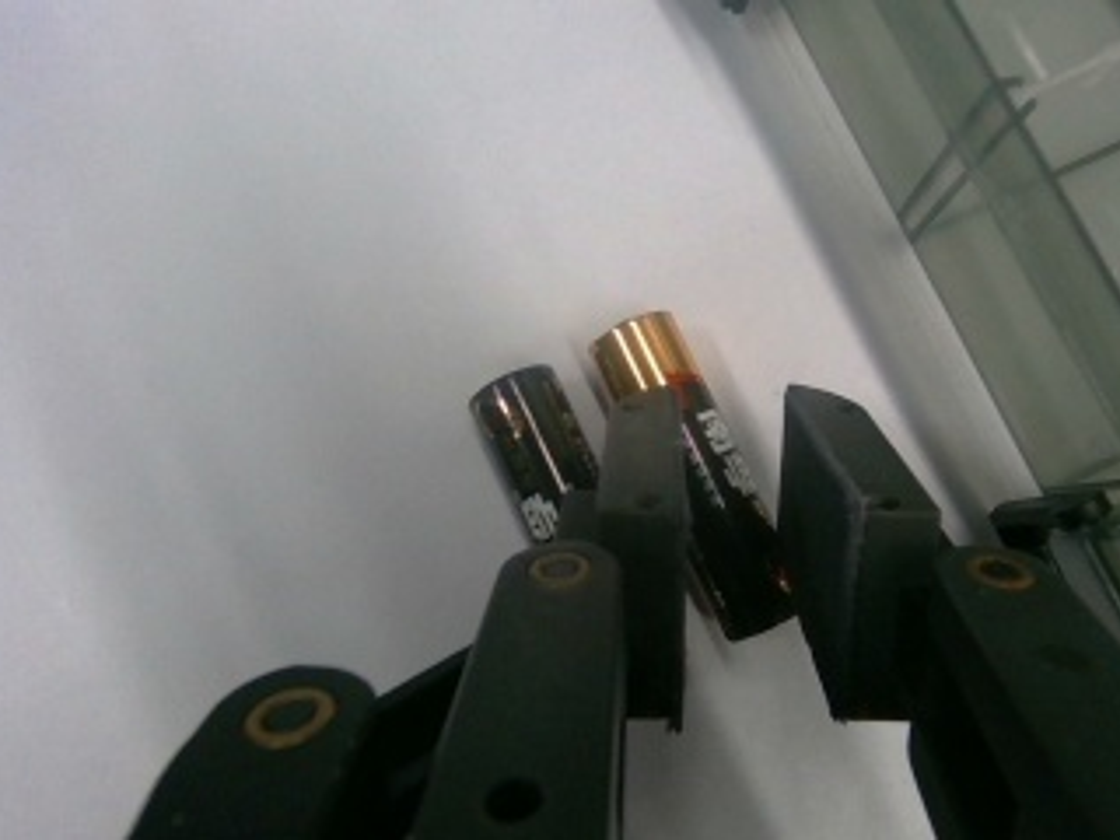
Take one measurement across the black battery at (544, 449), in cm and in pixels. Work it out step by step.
Real span: about 1.3 cm
Opposite edges: (501, 469), (584, 432)
Span in the image = sqrt((584 - 501)^2 + (469 - 432)^2) = 91 px
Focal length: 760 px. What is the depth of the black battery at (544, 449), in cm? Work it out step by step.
Depth = focal length * real span / span in the image = 760 * 1.3 / 91 = 10.9 cm
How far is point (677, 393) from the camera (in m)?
0.098
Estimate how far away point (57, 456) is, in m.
0.125
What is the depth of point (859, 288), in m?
0.127
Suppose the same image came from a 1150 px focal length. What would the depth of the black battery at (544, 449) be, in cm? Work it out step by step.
Depth = focal length * real span / span in the image = 1150 * 1.3 / 91 = 16.4 cm
